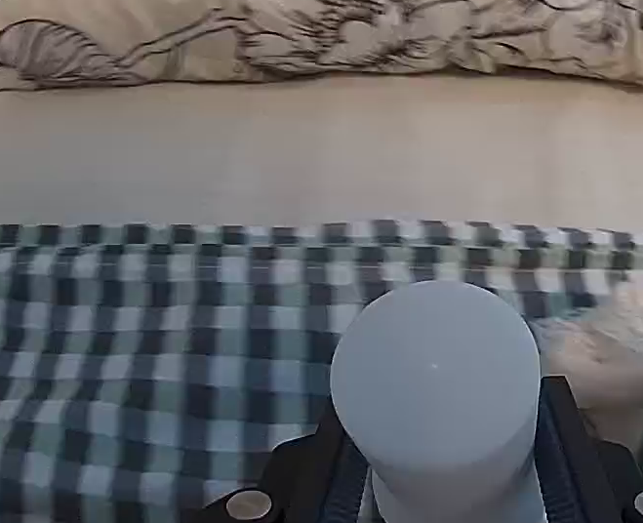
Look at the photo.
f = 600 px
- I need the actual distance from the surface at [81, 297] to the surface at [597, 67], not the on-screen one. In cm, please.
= 26.6
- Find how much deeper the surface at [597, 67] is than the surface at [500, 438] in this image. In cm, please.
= 19.4
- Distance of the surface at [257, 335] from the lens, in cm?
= 19.3
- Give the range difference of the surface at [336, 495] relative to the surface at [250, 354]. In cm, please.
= -10.3
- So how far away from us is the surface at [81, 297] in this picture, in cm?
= 20.5
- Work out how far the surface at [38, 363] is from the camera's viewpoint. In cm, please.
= 18.9
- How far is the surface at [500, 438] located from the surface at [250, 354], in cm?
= 11.6
